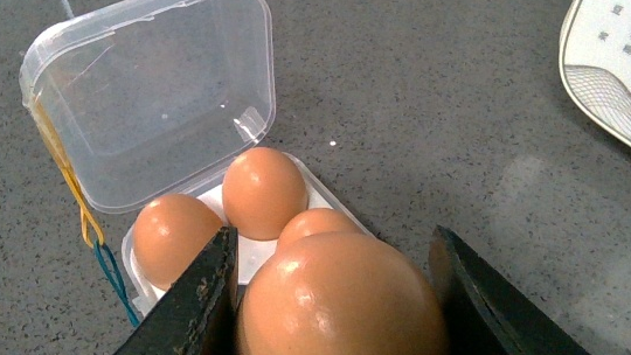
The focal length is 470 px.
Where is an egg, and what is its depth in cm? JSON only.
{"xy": [341, 333], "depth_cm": 7.2}
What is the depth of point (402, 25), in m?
0.41
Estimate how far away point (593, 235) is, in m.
0.24
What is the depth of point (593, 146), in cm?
28.9
